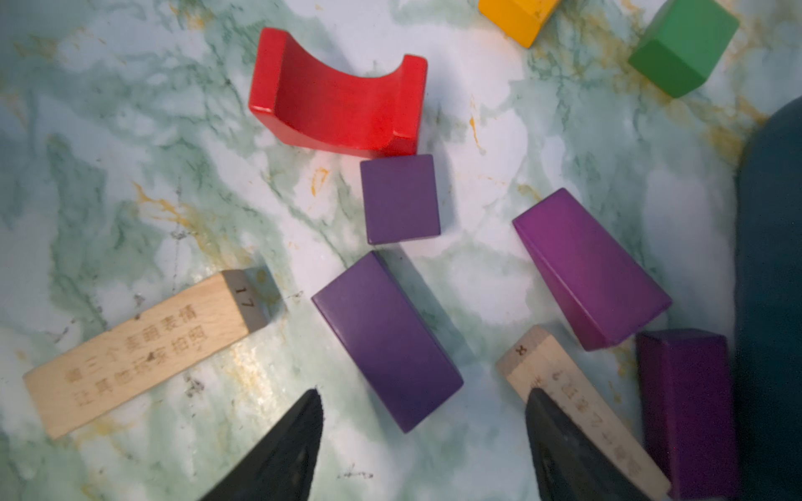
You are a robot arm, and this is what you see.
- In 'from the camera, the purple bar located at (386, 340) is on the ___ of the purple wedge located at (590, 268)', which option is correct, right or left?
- left
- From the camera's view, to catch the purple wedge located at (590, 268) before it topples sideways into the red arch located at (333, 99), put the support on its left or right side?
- left
